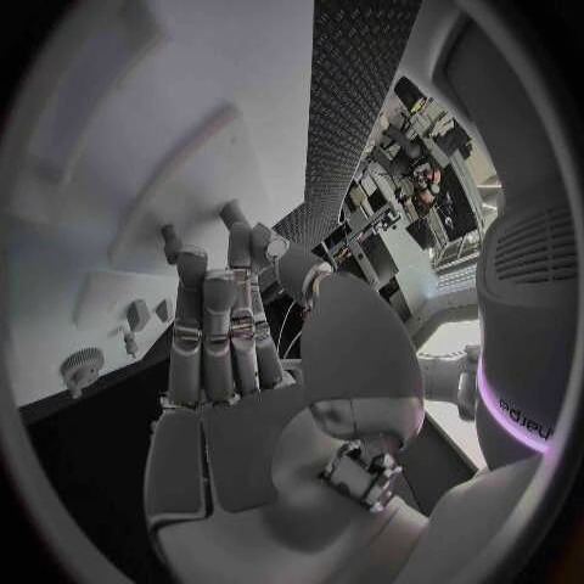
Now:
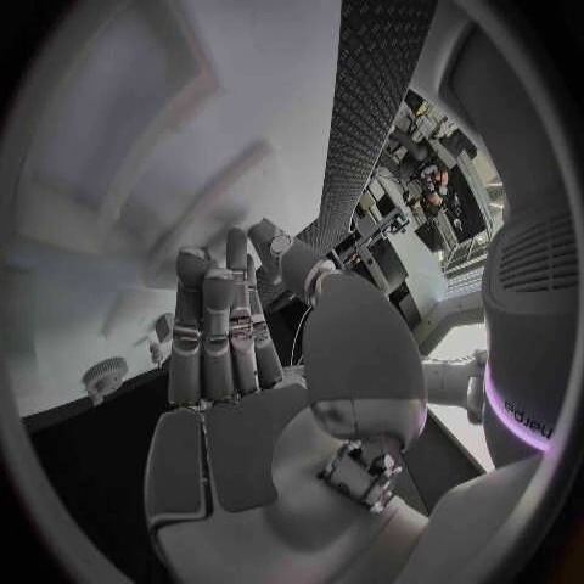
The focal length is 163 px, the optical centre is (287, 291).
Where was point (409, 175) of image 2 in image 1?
[402, 172]
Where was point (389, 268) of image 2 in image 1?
[380, 263]
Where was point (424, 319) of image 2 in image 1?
[414, 315]
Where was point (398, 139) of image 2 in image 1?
[391, 136]
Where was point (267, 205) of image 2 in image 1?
[242, 181]
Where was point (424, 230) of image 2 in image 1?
[414, 227]
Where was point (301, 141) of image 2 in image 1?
[277, 109]
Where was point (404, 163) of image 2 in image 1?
[397, 160]
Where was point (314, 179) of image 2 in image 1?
[296, 156]
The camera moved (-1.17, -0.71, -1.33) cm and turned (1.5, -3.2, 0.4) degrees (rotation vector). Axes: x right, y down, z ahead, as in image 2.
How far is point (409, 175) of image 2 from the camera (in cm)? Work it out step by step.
Same point in image 1: (402, 172)
Lens distortion: too large to triangulate
Depth ≈ 161.0 cm
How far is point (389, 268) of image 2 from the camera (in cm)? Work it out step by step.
Same point in image 1: (380, 263)
Lens distortion: too large to triangulate
Depth ≈ 118.1 cm
